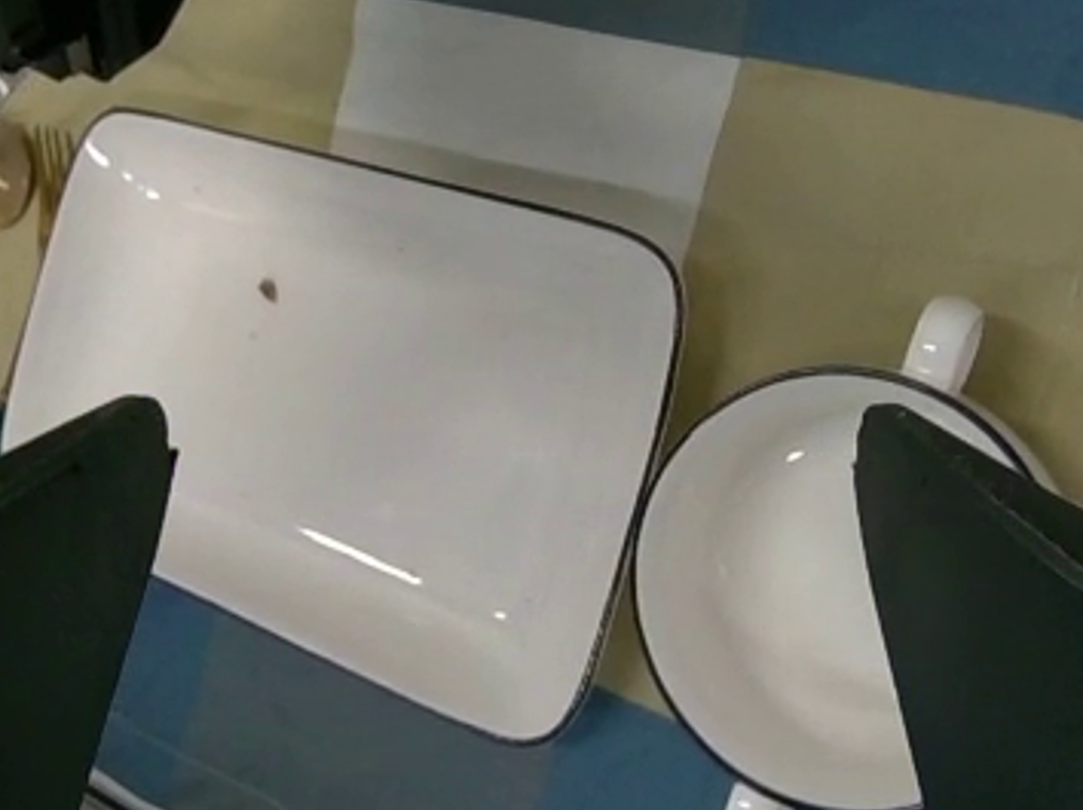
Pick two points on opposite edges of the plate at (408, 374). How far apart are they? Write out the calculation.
Physical size ≈ 15.2 cm
Edge pixels: (272, 632), (400, 176)
Size in the image = √((400 - 272)² + (632 - 176)²) = 474 px
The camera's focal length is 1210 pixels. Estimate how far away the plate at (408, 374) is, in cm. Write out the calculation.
Distance = focal length · physical size / size in the image = 1210 · 15.2 / 474 = 38.8 cm
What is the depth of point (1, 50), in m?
0.268
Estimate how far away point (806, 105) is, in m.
0.351
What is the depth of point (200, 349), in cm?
43.2
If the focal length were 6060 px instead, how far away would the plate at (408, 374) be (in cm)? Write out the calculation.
Distance = focal length · physical size / size in the image = 6060 · 15.2 / 474 = 194.3 cm
